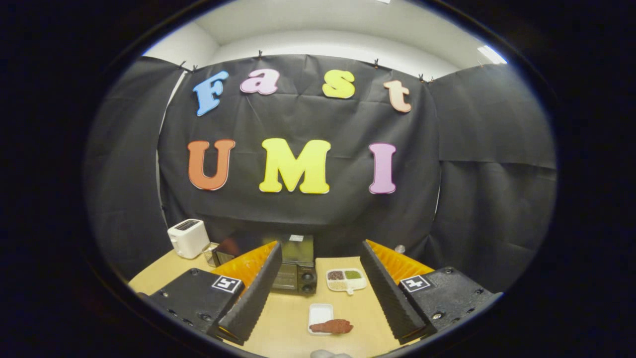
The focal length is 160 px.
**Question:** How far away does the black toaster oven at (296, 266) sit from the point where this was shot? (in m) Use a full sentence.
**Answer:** Seen from the camera, the black toaster oven at (296, 266) lies at a depth of 0.393 meters.

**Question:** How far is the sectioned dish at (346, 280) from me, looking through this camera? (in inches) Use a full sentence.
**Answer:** The distance between the lens and the sectioned dish at (346, 280) is 20.4 inches.

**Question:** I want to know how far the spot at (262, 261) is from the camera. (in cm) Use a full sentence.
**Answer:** Measured from the camera, the spot at (262, 261) is 10.2 centimeters away.

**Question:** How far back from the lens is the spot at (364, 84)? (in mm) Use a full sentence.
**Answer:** The spot at (364, 84) is at a depth of 797 millimeters.

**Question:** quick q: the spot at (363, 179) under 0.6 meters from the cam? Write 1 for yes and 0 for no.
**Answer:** 0

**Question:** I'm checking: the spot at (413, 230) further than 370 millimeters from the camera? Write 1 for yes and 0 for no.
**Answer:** 1

